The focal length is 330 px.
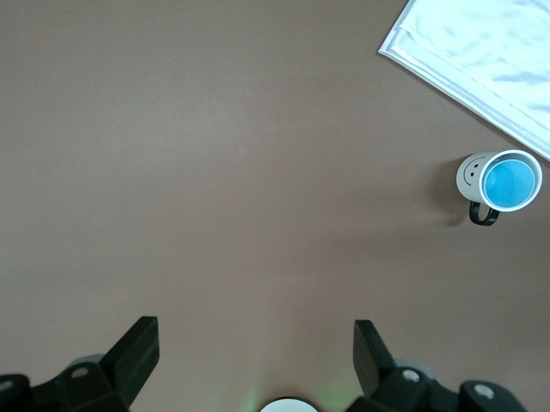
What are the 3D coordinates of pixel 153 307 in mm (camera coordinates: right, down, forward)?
(-243, 192, 647)

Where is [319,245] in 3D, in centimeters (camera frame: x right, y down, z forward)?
(7.8, 6.6, 62.5)

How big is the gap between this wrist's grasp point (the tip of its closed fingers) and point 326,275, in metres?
0.479

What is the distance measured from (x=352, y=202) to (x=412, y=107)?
198 mm

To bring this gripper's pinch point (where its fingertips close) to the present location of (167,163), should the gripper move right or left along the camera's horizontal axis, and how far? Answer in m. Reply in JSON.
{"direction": "left", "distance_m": 0.190}

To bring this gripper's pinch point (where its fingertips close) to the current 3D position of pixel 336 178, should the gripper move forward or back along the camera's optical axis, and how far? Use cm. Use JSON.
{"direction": "forward", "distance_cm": 44.3}

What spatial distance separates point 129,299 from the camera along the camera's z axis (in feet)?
2.120

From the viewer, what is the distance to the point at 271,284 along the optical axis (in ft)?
2.075

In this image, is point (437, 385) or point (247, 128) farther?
point (247, 128)

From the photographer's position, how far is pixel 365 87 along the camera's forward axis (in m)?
0.582

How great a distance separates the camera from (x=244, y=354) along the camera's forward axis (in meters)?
0.658

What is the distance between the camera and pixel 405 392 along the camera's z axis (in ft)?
0.317

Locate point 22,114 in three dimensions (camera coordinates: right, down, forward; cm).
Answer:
(-45.7, -17.1, 59.2)

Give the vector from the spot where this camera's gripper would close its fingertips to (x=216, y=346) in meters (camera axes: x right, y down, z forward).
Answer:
(-0.110, 0.208, 0.492)

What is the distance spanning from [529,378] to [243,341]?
0.566 m

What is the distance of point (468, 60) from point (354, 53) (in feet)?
0.655

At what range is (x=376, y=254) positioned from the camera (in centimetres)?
62.6

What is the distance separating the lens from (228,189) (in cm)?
61.1

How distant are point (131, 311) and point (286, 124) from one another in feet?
1.536

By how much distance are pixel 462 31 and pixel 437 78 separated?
0.081 metres

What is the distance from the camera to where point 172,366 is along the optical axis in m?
0.666

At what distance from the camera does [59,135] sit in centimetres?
59.7

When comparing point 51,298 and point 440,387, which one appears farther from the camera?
point 51,298

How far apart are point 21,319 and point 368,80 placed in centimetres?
80.5

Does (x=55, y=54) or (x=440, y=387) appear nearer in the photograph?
(x=440, y=387)
